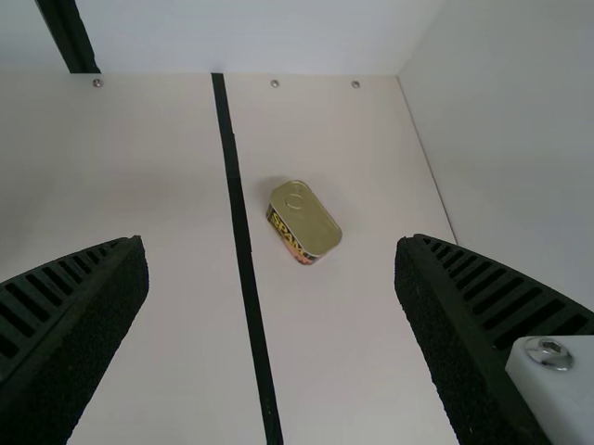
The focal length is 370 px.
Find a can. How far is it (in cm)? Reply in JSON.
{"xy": [308, 231], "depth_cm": 43.9}
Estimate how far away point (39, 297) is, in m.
0.080
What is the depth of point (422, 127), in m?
0.597
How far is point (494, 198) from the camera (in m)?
0.472
